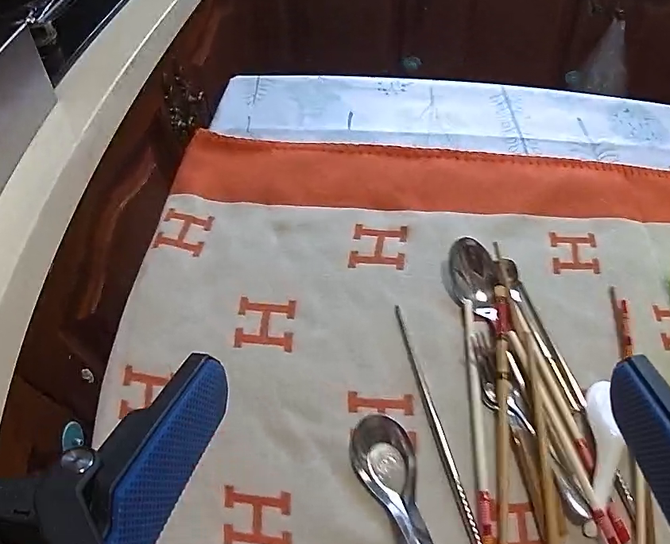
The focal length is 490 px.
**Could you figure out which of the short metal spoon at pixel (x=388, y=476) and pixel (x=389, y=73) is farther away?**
Pixel (x=389, y=73) is farther.

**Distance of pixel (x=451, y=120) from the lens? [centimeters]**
Around 48.2 cm.

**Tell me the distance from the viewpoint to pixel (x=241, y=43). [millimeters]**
780 mm or so.

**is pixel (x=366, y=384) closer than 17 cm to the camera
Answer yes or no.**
no

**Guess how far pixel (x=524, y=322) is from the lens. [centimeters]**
Looks like 34.3 cm.

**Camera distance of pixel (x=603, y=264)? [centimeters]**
The camera is 36.9 cm from pixel (x=603, y=264).

